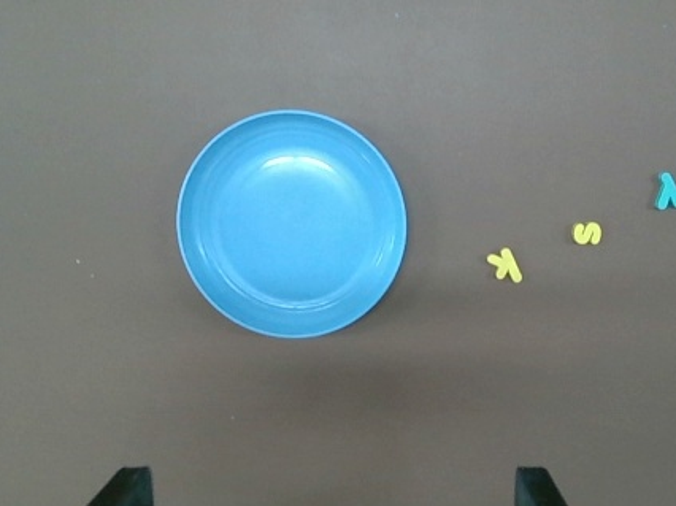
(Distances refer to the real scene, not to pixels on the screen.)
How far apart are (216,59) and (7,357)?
0.340 metres

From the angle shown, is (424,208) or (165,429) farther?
(165,429)

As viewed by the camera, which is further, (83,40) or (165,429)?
(165,429)

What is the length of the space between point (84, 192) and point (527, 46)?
1.352ft

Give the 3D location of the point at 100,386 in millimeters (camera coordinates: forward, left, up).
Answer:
(592, 223, -126)

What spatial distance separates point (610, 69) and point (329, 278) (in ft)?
1.007

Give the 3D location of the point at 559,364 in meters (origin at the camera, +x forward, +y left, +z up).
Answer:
(0.562, -0.206, -0.104)

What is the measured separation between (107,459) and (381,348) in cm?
28.6

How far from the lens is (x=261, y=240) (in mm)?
552

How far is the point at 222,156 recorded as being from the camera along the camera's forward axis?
53.5 cm

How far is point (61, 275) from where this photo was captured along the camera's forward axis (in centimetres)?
57.7

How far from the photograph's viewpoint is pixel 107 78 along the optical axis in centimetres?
54.7

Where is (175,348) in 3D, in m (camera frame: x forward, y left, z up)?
(0.582, 0.150, -0.088)

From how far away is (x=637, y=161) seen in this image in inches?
20.83

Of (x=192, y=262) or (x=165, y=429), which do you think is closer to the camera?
(x=192, y=262)

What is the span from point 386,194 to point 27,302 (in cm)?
34.6

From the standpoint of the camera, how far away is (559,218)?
0.541 m

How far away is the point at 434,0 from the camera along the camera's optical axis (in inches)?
20.44

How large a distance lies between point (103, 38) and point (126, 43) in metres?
0.020

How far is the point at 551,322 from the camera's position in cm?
55.6

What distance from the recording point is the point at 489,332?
561 mm
